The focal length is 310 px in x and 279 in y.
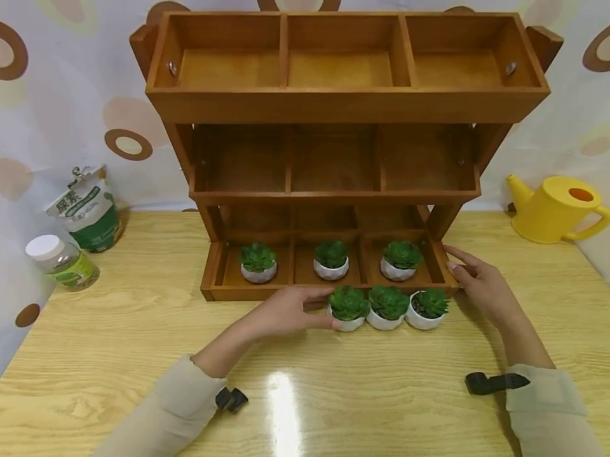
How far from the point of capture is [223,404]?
38.6cm

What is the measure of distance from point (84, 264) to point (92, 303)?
0.245 feet

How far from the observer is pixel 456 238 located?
0.635m

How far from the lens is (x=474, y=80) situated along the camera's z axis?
0.374 meters

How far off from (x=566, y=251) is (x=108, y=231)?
0.899m

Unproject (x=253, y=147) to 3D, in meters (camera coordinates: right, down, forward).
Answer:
(-0.078, -0.136, 0.478)

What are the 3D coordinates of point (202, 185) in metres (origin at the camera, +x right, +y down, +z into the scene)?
(-0.154, -0.073, 0.477)

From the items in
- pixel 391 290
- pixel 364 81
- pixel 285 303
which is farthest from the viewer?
pixel 391 290

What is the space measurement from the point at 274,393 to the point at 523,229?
23.35 inches

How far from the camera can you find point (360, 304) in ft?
1.582

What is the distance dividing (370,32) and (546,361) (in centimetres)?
51.0

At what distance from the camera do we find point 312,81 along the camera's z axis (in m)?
0.371

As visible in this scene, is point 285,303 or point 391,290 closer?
point 285,303

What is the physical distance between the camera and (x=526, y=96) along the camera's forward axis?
0.312 metres

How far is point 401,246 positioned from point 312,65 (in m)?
0.345

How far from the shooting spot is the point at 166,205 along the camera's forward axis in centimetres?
68.6

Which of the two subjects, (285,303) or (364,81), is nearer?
(364,81)

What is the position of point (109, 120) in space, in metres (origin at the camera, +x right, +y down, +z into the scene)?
(-0.312, -0.191, 0.503)

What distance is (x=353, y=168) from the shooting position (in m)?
0.472

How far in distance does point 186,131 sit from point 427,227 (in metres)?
0.452

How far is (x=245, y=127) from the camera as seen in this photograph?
47.7 centimetres

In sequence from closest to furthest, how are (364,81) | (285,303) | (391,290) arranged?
(364,81)
(285,303)
(391,290)
